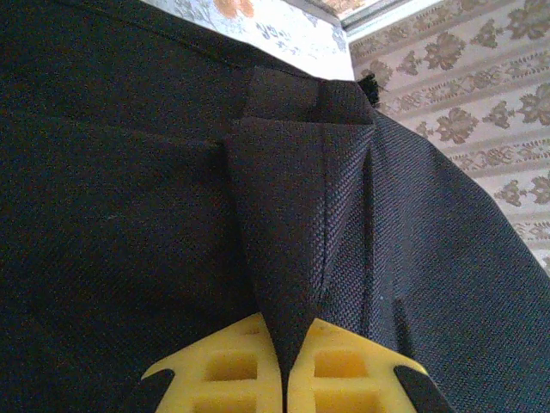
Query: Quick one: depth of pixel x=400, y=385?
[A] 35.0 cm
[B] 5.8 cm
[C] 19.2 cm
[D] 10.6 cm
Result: B
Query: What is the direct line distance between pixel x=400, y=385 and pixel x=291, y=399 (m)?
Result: 0.019 m.
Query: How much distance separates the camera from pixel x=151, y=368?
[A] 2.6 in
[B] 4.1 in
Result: A
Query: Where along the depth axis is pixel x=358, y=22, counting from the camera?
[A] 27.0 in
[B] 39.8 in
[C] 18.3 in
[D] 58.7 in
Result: A
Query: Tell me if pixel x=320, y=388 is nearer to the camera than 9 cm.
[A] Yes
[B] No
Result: A
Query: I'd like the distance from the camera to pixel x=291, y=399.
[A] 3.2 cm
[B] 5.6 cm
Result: B
